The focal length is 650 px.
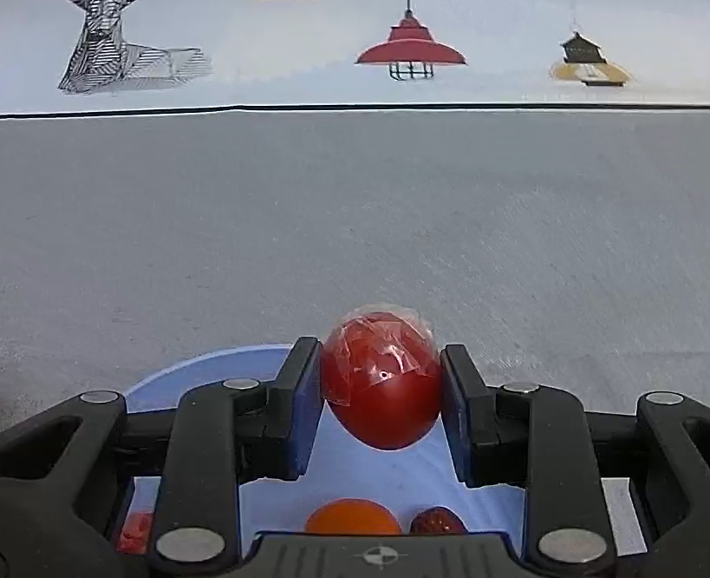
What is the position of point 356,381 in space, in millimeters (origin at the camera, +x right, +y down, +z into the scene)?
(0, 19, 130)

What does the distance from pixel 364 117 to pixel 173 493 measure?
383 mm

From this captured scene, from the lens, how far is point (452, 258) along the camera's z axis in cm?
34.5

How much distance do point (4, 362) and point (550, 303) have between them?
28.6 cm

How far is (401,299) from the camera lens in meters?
0.33

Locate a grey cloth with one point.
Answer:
(477,231)

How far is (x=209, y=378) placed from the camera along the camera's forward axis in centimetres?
27.8

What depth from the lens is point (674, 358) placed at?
11.65 inches

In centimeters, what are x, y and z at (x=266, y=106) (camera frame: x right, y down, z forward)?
(-6.3, -12.7, 43.8)

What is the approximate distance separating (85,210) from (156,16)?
207mm

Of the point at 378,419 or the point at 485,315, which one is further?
the point at 485,315

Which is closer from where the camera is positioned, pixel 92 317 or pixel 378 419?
pixel 378 419

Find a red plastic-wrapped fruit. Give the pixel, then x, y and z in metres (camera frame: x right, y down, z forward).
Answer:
(383, 387), at (0.006, 0.020, 0.128)

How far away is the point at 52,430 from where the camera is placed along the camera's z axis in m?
0.08

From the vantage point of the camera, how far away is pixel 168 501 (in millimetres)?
69

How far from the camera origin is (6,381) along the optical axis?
29.8 cm

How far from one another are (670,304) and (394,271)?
150 millimetres

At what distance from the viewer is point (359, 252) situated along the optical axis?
35.0 cm

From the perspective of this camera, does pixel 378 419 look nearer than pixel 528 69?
Yes
